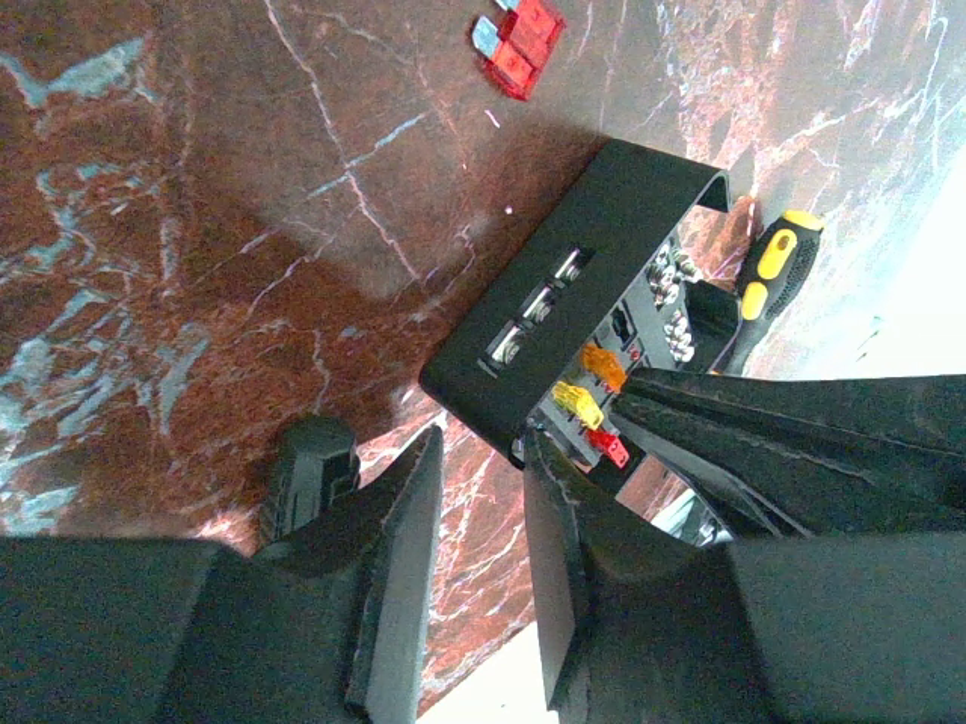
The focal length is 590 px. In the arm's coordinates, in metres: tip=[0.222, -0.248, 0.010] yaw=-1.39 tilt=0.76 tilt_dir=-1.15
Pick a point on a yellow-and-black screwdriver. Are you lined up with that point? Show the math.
Yellow-and-black screwdriver: at (779, 260)
Spot straight below the gripper: (425, 406)
Error right in the picture ~ 0.180 m
Error up in the picture ~ -0.022 m (measured parallel to the ground, though from here the point appears above the landing spot)
Picture right, in the arm's axes = (cos(yaw), sin(yaw)) = (cos(-1.39), sin(-1.39)) = (0.180, -0.984)
Picture up, in the arm's axes = (-sin(yaw), cos(yaw)) = (0.984, 0.180)
Move = error right * picture right + error up * picture up = 0.180 * (0.180, -0.984) + (-0.022) * (0.984, 0.180) = (0.011, -0.181) m
Goal = tip + move = (0.222, -0.248) + (0.011, -0.181) = (0.233, -0.429) m
Length of the move = sqrt(0.011**2 + (-0.181)**2) = 0.181 m
Lined up (within 0.02 m)? 0.181 >= 0.02, so no
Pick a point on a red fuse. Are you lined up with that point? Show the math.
Red fuse: at (609, 444)
Spot straight below the gripper: (425, 406)
Error right in the picture ~ 0.047 m
Error up in the picture ~ -0.028 m
Picture right, in the arm's axes = (cos(yaw), sin(yaw)) = (cos(-1.39), sin(-1.39)) = (0.180, -0.984)
Picture up, in the arm's axes = (-sin(yaw), cos(yaw)) = (0.984, 0.180)
Move = error right * picture right + error up * picture up = 0.047 * (0.180, -0.984) + (-0.028) * (0.984, 0.180) = (-0.019, -0.051) m
Goal = tip + move = (0.222, -0.248) + (-0.019, -0.051) = (0.203, -0.299) m
Length of the move = sqrt((-0.019)**2 + (-0.051)**2) = 0.054 m
Lined up (within 0.02 m)? 0.054 >= 0.02, so no
